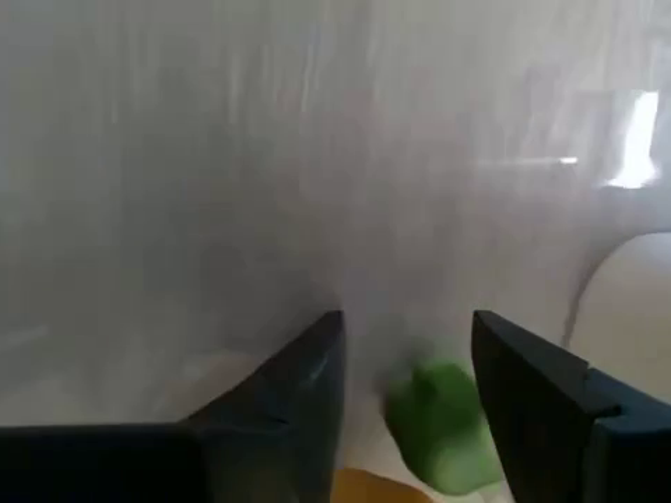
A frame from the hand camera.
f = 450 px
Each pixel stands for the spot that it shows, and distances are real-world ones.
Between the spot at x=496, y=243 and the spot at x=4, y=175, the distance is 4.1 inches.
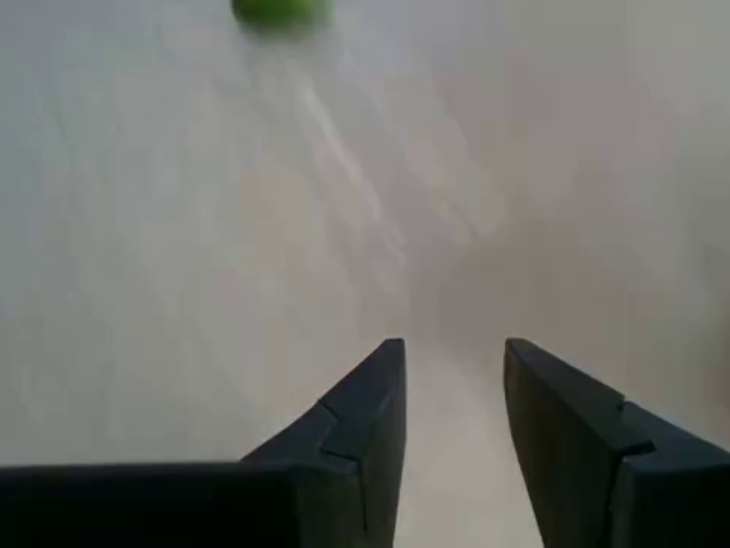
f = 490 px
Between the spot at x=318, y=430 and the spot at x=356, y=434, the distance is 0.2 inches.
